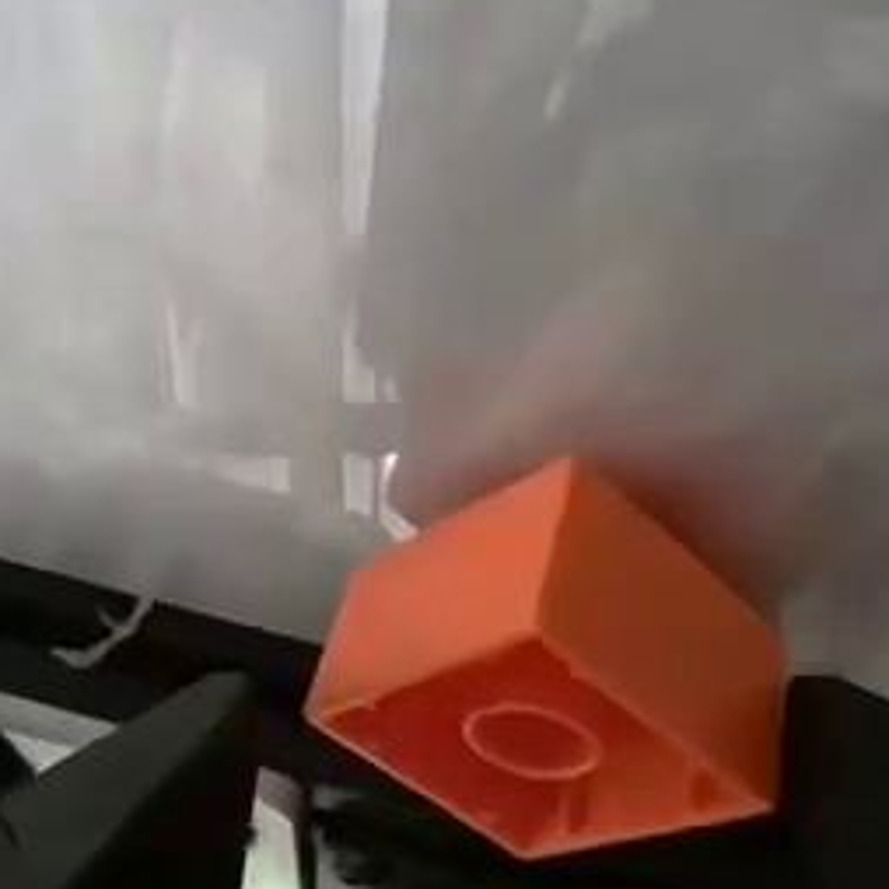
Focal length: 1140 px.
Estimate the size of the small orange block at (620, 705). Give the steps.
Actual span ≈ 4.4 cm
Edge pixels: (386, 554), (771, 803)
Span in the image = sqrt((771 - 386)^2 + (803 - 554)^2) = 459 px
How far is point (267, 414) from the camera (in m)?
0.116
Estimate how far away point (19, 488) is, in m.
0.138
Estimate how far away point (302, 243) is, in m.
0.098
